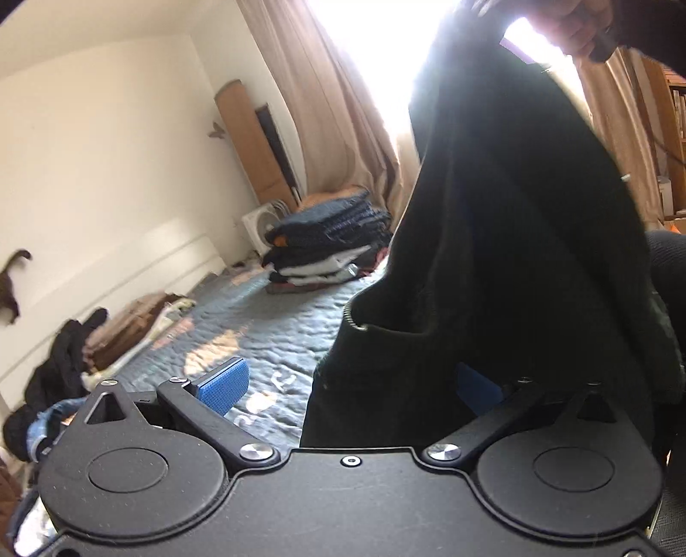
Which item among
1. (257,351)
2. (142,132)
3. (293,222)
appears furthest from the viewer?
(142,132)

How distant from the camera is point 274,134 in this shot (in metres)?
2.035

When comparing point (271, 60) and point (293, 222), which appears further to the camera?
point (271, 60)

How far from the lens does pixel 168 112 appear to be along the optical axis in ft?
5.934

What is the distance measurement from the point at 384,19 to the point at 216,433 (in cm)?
195.1

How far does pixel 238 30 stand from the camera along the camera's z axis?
1.714 m

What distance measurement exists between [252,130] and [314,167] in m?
0.600

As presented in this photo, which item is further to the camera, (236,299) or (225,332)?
(236,299)

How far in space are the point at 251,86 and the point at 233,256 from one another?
1.256 m

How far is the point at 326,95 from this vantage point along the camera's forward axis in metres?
1.607

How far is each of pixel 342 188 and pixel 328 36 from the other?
945 mm

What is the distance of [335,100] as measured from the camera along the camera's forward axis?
5.214 feet

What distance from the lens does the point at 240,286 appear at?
56.80 inches

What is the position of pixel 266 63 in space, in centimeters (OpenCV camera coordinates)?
(-55.7, -145.8, 170.4)

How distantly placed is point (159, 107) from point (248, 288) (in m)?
1.669

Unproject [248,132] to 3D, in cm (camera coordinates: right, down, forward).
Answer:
(-73.7, -109.2, 205.1)

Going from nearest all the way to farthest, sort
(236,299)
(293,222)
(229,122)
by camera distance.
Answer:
(293,222) < (236,299) < (229,122)

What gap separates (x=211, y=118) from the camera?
2088mm

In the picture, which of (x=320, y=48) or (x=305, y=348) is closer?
(x=305, y=348)

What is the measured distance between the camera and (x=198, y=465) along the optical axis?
0.169ft

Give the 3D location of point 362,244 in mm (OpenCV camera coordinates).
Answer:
(33, -112, 924)

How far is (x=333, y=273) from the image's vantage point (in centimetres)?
89.8

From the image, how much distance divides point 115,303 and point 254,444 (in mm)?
1926
